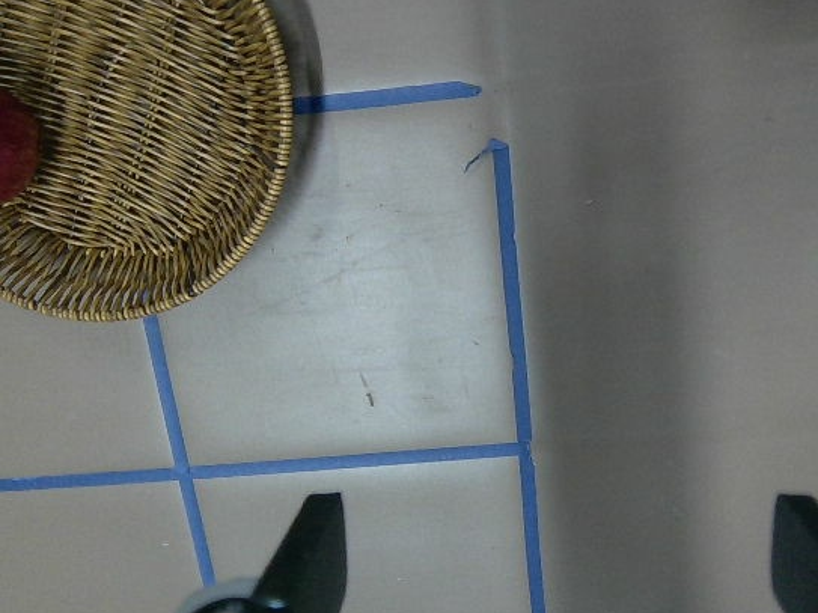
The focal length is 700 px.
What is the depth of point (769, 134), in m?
0.424
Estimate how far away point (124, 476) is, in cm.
50.3
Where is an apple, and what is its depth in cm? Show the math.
Pixel: (18, 122)
Endpoints: (19, 101), (19, 195)
Size in the image = 195 - 101 = 94 px
Physical size ≈ 5.4 cm
Depth = focal length · physical size / size in the image = 700 · 5.4 / 94 = 40.2 cm
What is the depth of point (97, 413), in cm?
48.8
